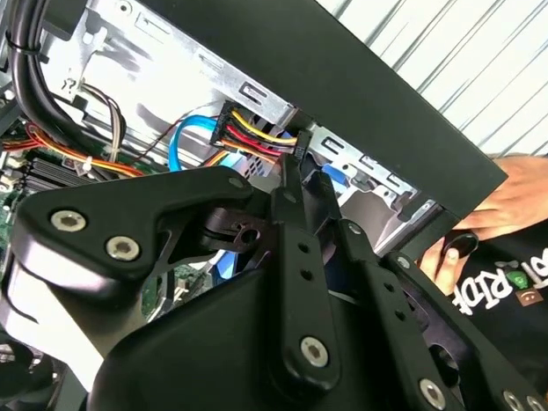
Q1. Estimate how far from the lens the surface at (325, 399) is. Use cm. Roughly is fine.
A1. About 6 cm.

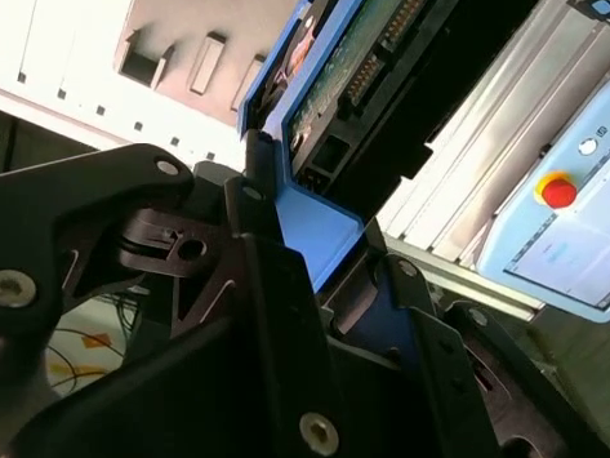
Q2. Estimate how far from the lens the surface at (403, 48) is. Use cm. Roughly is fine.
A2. About 12 cm.

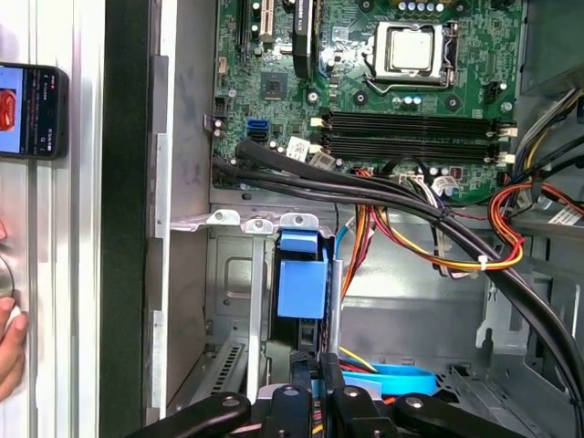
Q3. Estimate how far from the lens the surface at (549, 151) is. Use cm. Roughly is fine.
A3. About 30 cm.

